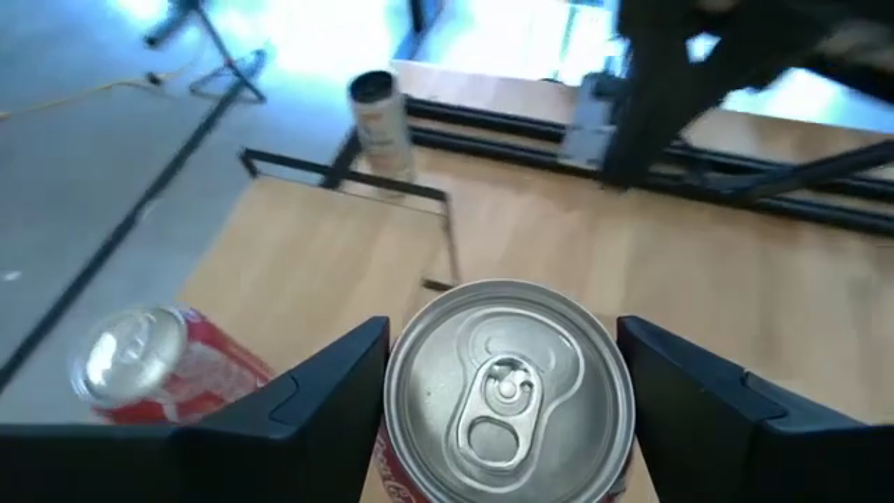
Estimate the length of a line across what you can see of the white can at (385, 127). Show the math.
Physical span ≈ 5.6 cm
Endpoints: (358, 132), (407, 123)
Span in the image = sqrt((407 - 358)^2 + (132 - 123)^2) = 50 px
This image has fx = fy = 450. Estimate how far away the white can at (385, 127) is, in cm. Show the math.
Distance = focal length * physical span / span in the image = 450 * 5.6 / 50 = 50.4 cm
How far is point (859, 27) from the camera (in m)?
0.156
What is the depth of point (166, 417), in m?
0.226
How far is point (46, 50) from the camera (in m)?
2.241
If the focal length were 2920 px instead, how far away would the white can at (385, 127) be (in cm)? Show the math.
Distance = focal length * physical span / span in the image = 2920 * 5.6 / 50 = 327.0 cm
